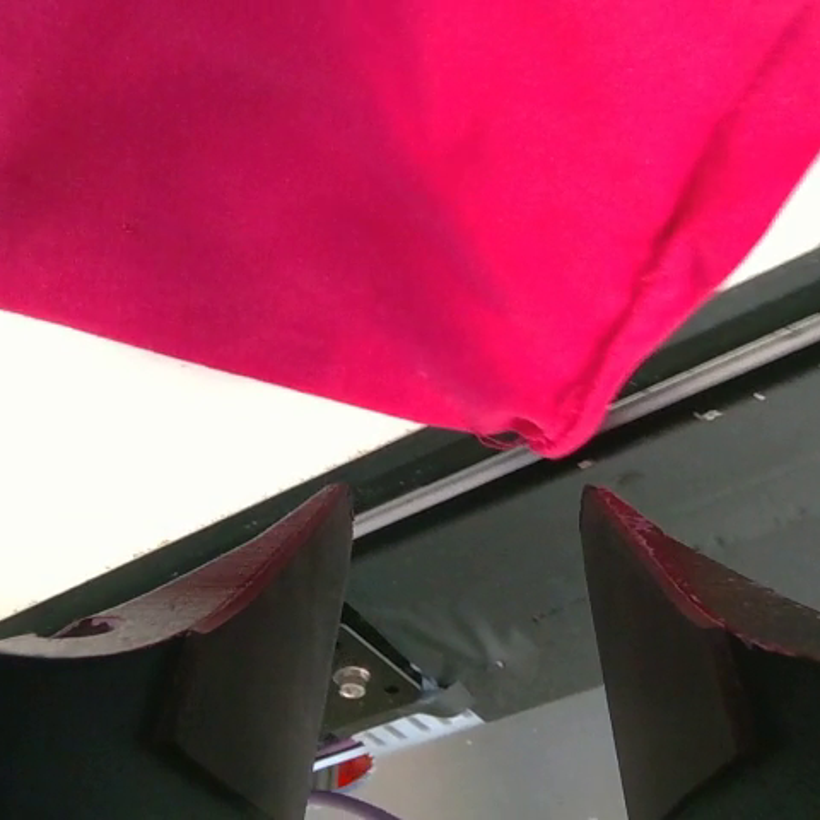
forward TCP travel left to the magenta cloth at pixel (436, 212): 50 millimetres
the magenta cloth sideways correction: Left: 6 millimetres
